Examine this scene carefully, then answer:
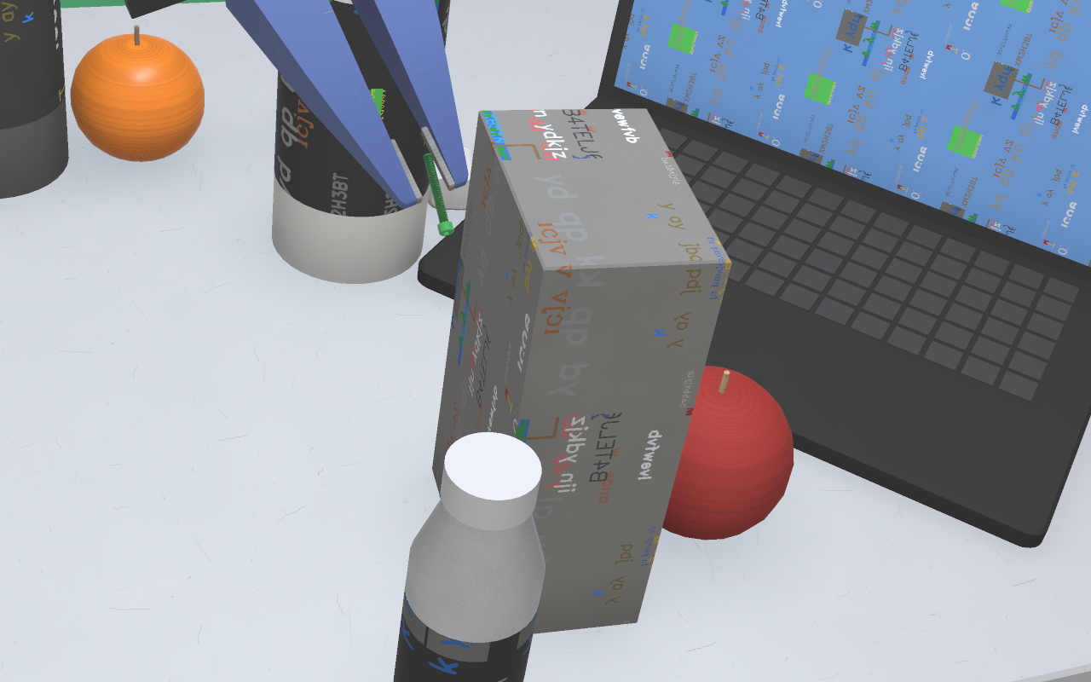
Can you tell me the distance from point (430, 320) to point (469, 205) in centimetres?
17.6

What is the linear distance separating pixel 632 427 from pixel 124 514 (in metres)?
0.219

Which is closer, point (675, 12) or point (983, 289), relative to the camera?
point (983, 289)

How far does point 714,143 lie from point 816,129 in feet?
0.196

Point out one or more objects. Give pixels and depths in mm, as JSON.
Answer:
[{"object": "bolt", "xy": [442, 216], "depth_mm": 488}, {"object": "laptop", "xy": [888, 228], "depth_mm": 860}]

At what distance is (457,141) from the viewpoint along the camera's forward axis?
493 millimetres

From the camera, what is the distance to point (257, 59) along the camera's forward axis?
930mm

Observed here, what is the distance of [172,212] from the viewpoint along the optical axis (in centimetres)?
80.2

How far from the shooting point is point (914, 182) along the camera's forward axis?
867 millimetres

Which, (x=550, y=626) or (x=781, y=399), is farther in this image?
(x=781, y=399)

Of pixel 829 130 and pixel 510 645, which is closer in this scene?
pixel 510 645

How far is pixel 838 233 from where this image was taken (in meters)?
0.849

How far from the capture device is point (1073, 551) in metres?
0.701

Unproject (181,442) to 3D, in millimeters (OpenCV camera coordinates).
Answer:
(-155, 43, 676)

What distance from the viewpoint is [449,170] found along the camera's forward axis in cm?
49.2

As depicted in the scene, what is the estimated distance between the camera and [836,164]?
0.882 metres

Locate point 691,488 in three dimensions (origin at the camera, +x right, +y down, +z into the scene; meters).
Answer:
(0.058, 0.058, 0.633)

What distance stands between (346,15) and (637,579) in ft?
0.890
